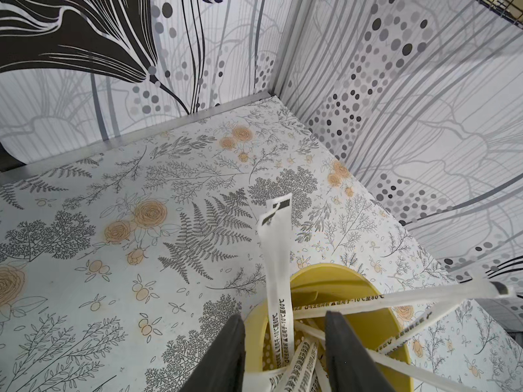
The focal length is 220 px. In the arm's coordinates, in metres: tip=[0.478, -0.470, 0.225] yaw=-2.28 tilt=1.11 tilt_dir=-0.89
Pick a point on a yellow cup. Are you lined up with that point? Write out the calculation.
Yellow cup: at (325, 282)
Where the gripper would land if lowered vertically: (222, 347)
Error right in the image ≈ 0.067 m
Error up in the image ≈ 0.040 m
Image right, in the arm's axes = (cos(yaw), sin(yaw)) = (cos(-2.28), sin(-2.28)) = (-0.651, -0.759)
Image up, in the arm's axes = (-sin(yaw), cos(yaw)) = (0.759, -0.651)
Move = error right · image right + error up · image up = 0.067 · (-0.651, -0.759) + 0.040 · (0.759, -0.651) = (-0.013, -0.077) m
Target = tip + move = (0.478, -0.470) + (-0.013, -0.077) = (0.465, -0.547) m
Distance to move = √((-0.013)² + (-0.077)²) = 0.078 m
Lined up (within 0.02 m)? 0.078 ≥ 0.02, so no
